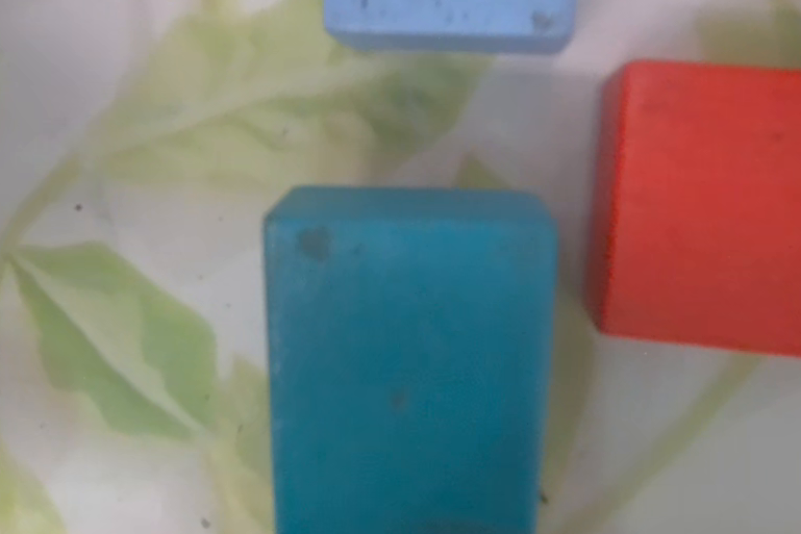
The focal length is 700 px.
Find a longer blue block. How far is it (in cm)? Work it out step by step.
Pixel: (455, 425)
Edge pixels: (277, 511), (535, 511)
Size in the image = 535 - 277 = 258 px
True size ≈ 2.8 cm
Depth = focal length × true size / size in the image = 700 × 2.8 / 258 = 7.6 cm
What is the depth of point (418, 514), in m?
0.075
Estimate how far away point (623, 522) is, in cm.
9.8
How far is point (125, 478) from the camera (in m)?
0.108
